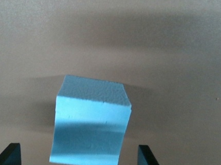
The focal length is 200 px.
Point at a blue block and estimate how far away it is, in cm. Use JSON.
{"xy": [90, 120], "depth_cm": 14.8}
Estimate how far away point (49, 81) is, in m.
0.203
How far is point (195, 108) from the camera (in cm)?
21.2
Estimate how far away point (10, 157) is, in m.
0.132
